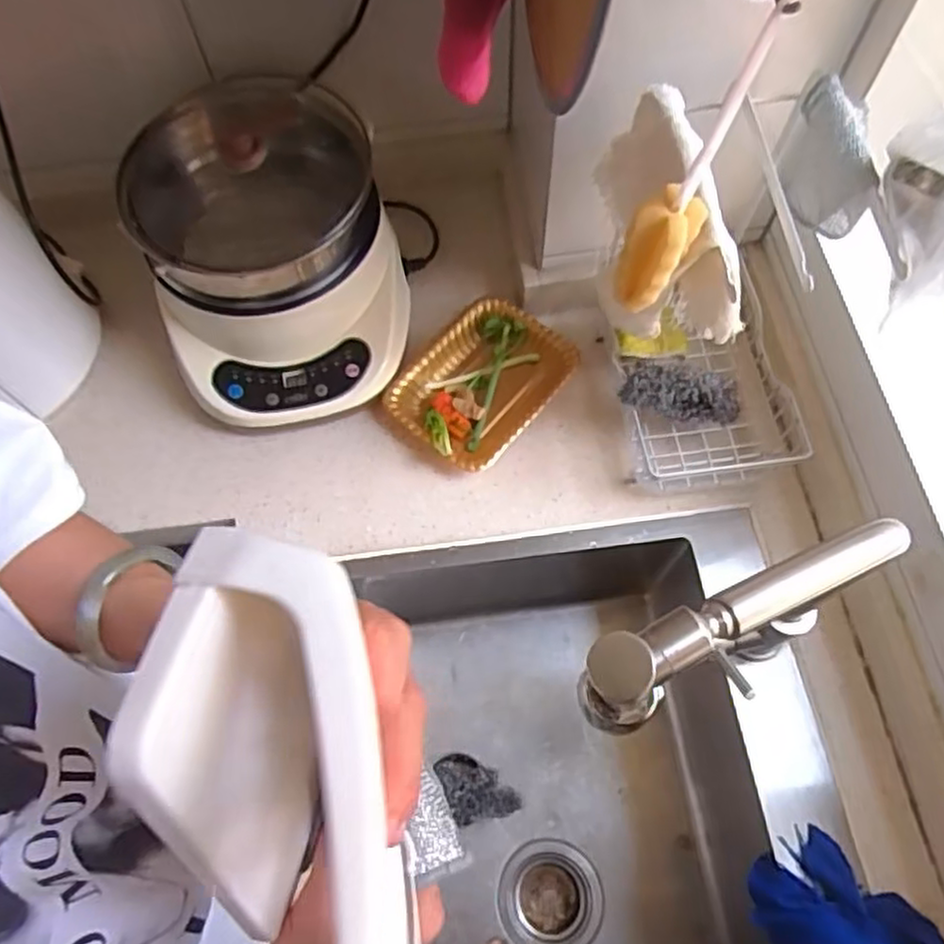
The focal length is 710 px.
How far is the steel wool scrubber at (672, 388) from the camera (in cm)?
68.7
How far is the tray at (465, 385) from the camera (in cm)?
75.9
